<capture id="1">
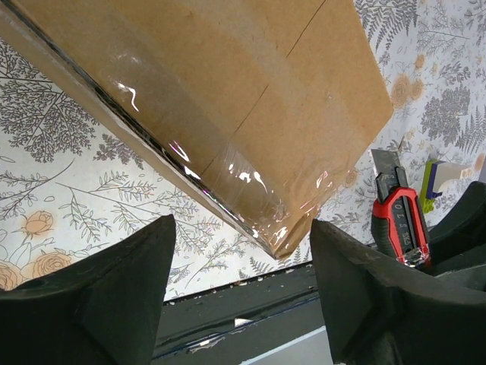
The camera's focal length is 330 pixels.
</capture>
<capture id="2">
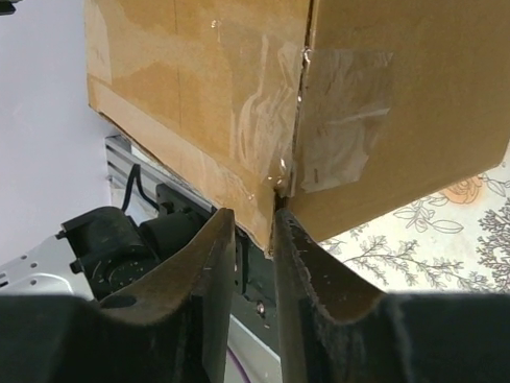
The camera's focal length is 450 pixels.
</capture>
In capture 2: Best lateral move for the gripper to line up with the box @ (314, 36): right.
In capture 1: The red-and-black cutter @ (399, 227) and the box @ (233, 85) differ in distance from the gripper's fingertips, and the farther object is the red-and-black cutter.
